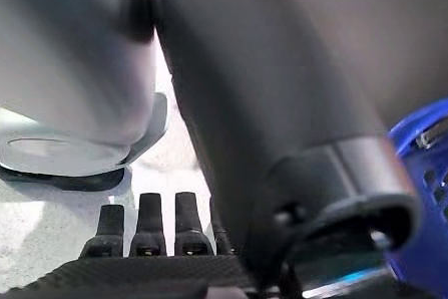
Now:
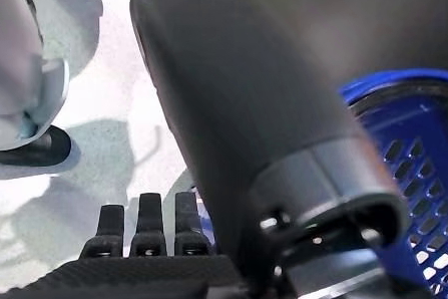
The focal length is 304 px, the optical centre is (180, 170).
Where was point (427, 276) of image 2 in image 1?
out of view
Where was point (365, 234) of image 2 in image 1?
on the gripper
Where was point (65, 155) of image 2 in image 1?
[119, 179]
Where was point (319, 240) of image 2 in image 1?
on the gripper
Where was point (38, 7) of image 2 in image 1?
hidden
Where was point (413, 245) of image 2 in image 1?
out of view
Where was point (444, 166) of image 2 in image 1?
out of view
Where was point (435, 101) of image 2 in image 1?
out of view
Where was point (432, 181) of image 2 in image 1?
out of view
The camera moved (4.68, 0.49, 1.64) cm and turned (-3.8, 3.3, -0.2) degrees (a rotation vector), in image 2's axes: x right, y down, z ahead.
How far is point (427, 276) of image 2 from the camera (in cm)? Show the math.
Match in image 1: out of view, so can't triangulate
Estimated depth ≈ 41.5 cm
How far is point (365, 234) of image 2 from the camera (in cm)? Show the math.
Match in image 1: it moves with the camera, so can't triangulate
Estimated depth ≈ 5.5 cm
